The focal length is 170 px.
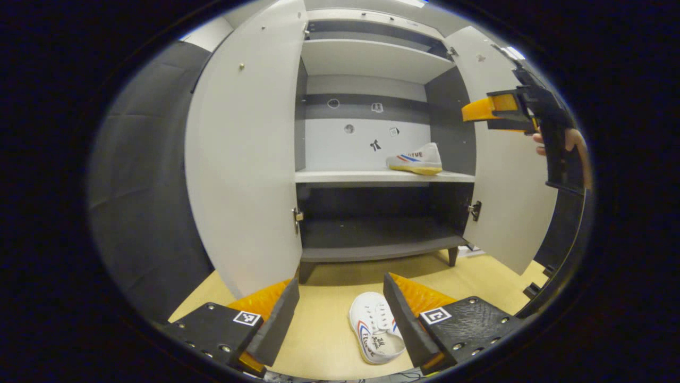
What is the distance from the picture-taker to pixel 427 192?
73.7 centimetres

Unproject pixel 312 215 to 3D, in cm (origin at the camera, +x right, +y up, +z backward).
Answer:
(-11.7, -10.3, -70.9)

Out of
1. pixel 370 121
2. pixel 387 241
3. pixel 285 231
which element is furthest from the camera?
pixel 370 121

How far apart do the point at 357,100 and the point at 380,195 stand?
48.0cm

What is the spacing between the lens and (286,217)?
333mm

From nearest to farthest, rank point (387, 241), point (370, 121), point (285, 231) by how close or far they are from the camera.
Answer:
point (285, 231)
point (387, 241)
point (370, 121)

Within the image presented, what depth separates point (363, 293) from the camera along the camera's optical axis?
37.4cm

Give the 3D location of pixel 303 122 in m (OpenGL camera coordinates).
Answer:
(-0.134, 0.304, -0.571)

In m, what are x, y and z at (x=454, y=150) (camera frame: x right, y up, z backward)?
(0.421, 0.184, -0.503)

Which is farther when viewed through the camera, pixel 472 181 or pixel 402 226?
pixel 402 226

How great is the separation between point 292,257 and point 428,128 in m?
0.77

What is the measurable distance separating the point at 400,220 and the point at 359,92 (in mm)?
628

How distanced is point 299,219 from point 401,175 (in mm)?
277

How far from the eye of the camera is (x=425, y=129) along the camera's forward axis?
0.65m

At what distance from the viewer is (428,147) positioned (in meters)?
0.36

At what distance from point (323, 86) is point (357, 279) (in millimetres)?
838

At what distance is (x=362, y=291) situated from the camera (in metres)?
0.41

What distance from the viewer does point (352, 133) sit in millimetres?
644

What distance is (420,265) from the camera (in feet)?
1.70

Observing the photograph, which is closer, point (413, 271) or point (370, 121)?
point (413, 271)

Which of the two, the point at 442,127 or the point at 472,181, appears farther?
the point at 442,127

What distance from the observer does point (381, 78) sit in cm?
58.2

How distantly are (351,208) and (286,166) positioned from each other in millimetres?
456
